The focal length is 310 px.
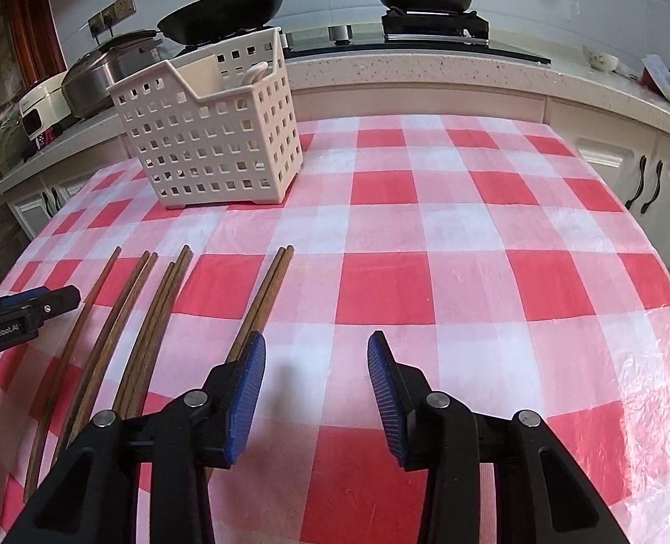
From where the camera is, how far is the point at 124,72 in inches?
23.05

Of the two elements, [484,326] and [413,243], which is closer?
[484,326]

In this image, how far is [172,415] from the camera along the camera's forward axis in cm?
6.7

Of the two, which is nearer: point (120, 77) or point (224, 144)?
point (224, 144)

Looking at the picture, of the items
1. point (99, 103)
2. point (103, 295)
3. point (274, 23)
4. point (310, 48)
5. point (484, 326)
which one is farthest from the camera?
point (274, 23)

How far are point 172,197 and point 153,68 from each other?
0.440ft

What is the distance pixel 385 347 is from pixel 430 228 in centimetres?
13.1

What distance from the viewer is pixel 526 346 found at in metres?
0.143

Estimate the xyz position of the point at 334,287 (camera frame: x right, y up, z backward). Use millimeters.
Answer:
(0, -10, -190)

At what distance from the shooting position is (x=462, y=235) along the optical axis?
209mm

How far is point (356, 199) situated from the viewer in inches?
10.02

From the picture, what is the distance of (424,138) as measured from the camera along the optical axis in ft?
1.084

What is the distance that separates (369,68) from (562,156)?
0.265 metres

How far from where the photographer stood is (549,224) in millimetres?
205

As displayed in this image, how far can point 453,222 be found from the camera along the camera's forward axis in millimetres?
219

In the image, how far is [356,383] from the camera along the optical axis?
14.5cm

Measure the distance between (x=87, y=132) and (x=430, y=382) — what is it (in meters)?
0.673

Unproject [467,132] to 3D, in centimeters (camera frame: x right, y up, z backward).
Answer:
(16.8, 17.1, -33.5)

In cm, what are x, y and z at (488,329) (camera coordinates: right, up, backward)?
(8.5, -3.2, -15.4)

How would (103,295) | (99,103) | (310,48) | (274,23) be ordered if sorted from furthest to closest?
(274,23) → (99,103) → (310,48) → (103,295)

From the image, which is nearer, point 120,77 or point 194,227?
point 194,227

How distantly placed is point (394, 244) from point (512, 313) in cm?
9.1

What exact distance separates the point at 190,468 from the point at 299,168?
0.285m
